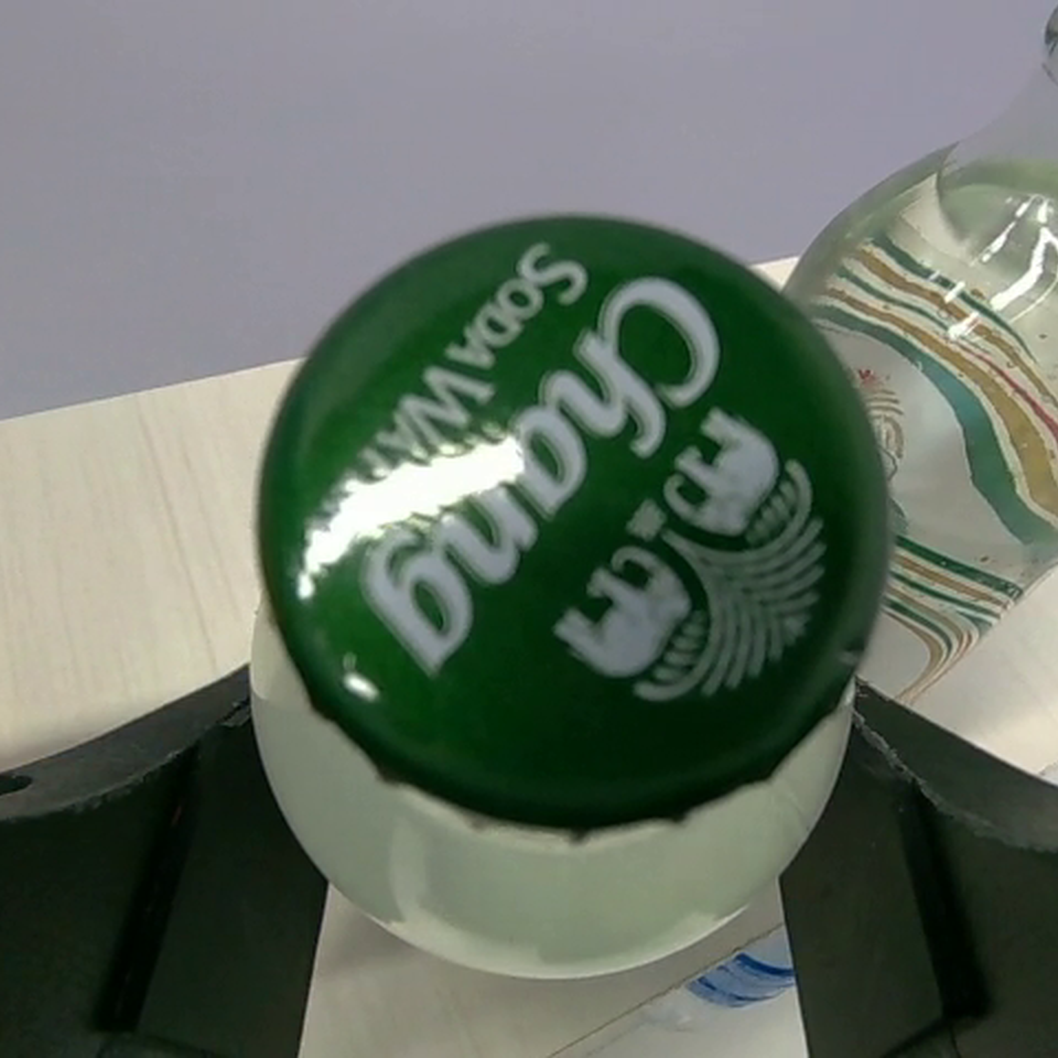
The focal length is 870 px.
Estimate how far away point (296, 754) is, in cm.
8.4
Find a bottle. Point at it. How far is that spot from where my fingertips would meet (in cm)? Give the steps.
Where the fingertips would meet: at (566, 637), depth ≈ 14.9 cm
Bottle: at (571, 505), depth ≈ 7.7 cm
Ahead = object depth - fingertip depth = 7.7 - 14.9 = -7.2 cm
Right of the fingertips ≈ 0.3 cm
Down from the fingertips ≈ -2.0 cm
Total distance = √(ahead² + right² + down²) = √((-7.2)² + 0.3² + (-2.0)²) = 7.5 cm
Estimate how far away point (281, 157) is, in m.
0.31
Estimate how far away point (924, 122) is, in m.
0.41
